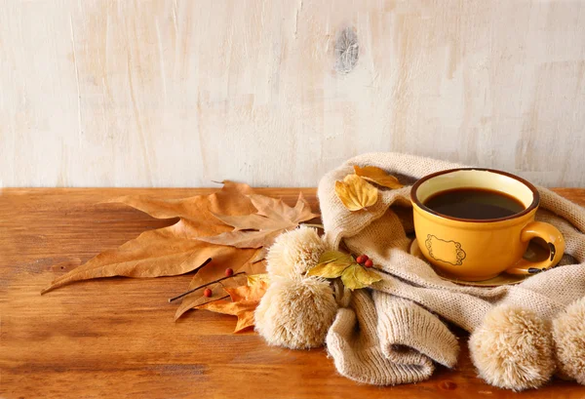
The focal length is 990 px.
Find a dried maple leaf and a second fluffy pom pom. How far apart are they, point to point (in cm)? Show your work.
Dried maple leaf: at (173, 238), depth ≈ 90.4 cm
Second fluffy pom pom: at (295, 312), depth ≈ 74.5 cm
Offset across the image ≈ 12.3 cm
Depth offset = 90.4 - 74.5 = 15.9 cm
Distance = sqrt(offset across the image^2 + depth offset^2) = sqrt(12.3^2 + 15.9^2) = 20.1 cm
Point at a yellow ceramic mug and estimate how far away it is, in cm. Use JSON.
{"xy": [481, 234], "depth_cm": 77.3}
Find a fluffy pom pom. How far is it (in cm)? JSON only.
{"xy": [513, 349], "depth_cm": 69.8}
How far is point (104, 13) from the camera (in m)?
0.943
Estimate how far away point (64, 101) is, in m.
0.988
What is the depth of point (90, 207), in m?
0.985
